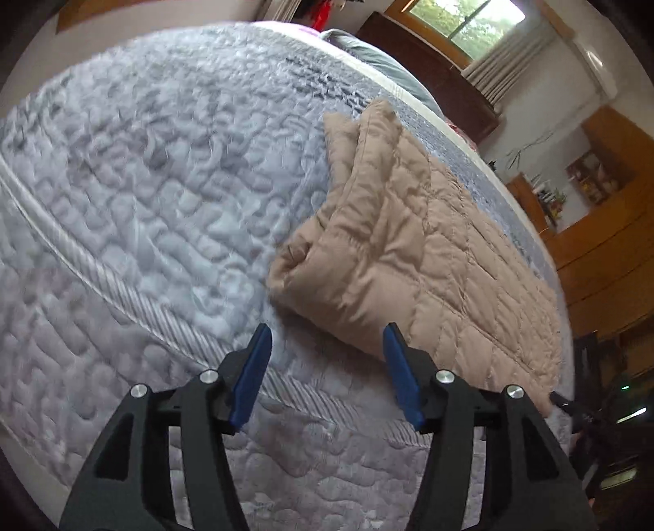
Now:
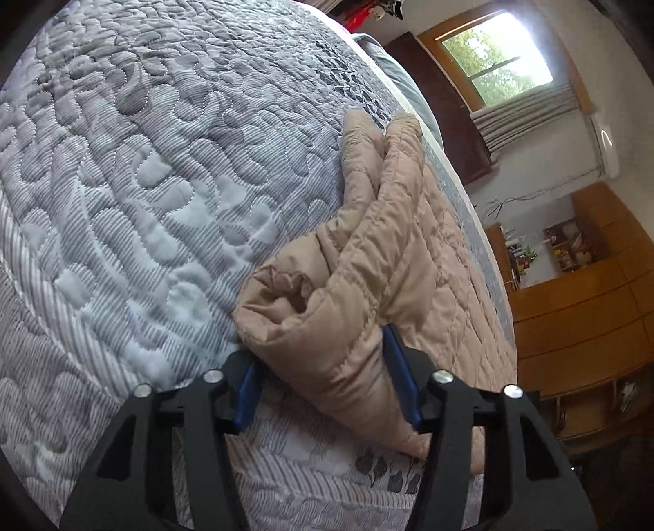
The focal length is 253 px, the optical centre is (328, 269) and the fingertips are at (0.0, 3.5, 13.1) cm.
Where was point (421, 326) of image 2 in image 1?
[419, 267]
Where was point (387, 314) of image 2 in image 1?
[382, 259]
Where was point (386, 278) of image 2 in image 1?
[368, 230]
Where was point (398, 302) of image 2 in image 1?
[388, 249]
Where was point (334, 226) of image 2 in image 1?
[325, 205]
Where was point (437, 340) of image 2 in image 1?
[440, 277]
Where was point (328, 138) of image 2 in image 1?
[316, 141]
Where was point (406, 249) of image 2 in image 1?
[382, 208]
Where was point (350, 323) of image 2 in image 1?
[340, 263]
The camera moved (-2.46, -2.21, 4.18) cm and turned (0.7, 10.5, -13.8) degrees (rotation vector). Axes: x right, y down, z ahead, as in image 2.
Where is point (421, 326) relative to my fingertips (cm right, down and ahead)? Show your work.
In image 1: (419, 267)
Lens distortion: small
Without the rotation = (419, 267) rotated by (-0.7, -10.5, 13.8) degrees = (367, 285)
Shift in x = 367 - 421 = -54 px
Pixels from centre = 367 - 328 = 39 px
Depth = (focal length × move right - pixels from centre × move ahead) / shift = (253 × (-2.46) - 39 × 4.18) / (-54) = (-622.38 - 163.02) / (-54) = -785.4 / (-54) = 14.5 cm
Right of the camera ≈ 5.7 cm
Down from the camera ≈ 3.5 cm
Offset = (right, down, depth) - fingertips = (5.7, 3.5, 14.5) - (0.0, 3.5, 13.1) = (5.7, 0.0, 1.4) cm
Is that point where the fingertips would close? no
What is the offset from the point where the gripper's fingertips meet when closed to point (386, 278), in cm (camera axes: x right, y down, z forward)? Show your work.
In image 1: (368, 230)
Lens distortion: small
Without the rotation = (368, 230) rotated by (-0.7, -10.5, 13.8) degrees = (329, 239)
Shift in x = 329 - 386 = -57 px
Pixels from centre = 329 - 328 = 1 px
Depth = (focal length × move right - pixels from centre × move ahead) / shift = (253 × (-2.46) - 1 × 4.18) / (-57) = (-622.38 - 4.18) / (-57) = -626.56 / (-57) = 11.0 cm
Right of the camera = (x - centre x) × depth / focal length = (386 - 328) × 11.0 / 253 = 2.5 cm
Down from the camera = (y - centre y) × depth / focal length = (278 - 269) × 11.0 / 253 = 0.4 cm
Offset = (right, down, depth) - fingertips = (2.5, 0.4, 11.0) - (0.0, 3.5, 13.1) = (2.5, -3.1, -2.1) cm
Is that point where the fingertips would close? no
